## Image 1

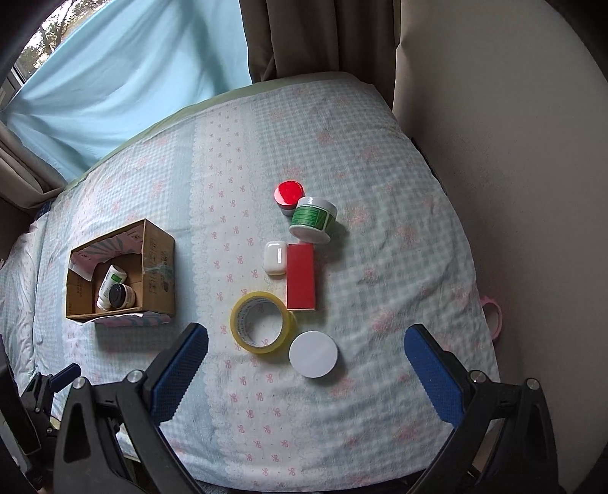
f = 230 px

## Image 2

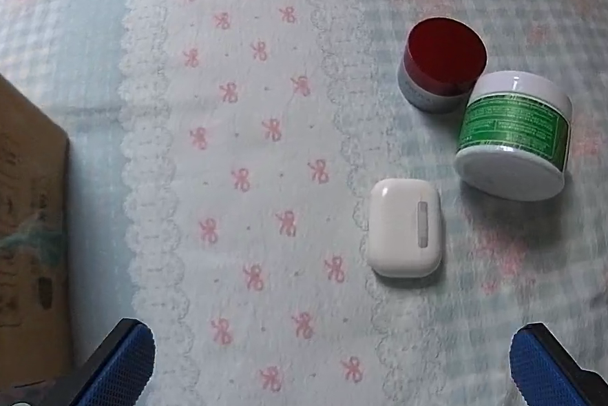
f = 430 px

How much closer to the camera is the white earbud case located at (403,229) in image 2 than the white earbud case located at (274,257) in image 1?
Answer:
14.8cm.
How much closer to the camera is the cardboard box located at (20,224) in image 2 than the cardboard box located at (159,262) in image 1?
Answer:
19.2cm.
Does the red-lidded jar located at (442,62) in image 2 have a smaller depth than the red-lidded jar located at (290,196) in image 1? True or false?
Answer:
True.
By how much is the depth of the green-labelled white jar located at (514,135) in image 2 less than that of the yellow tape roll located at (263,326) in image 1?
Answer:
16.6cm.
